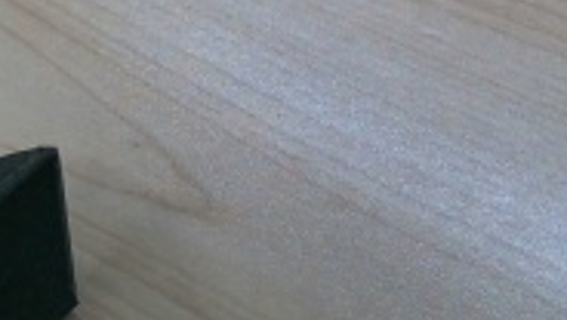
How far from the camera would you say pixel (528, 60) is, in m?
0.111 m
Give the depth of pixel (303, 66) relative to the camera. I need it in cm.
11.4 cm
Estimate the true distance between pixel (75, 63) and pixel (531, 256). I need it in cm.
8.2 cm
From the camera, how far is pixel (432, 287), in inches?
3.8 in
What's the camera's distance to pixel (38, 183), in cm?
7.6 cm
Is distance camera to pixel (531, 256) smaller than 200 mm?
Yes
